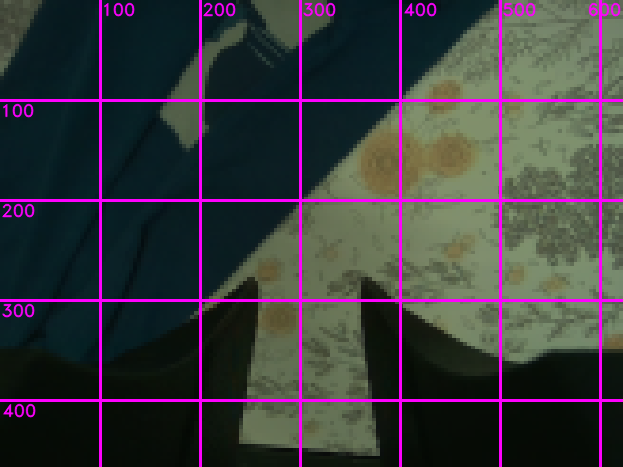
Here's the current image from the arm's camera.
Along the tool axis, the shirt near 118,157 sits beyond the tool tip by 14.1cm.
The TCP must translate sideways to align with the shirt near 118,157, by 14.0cm to the left.
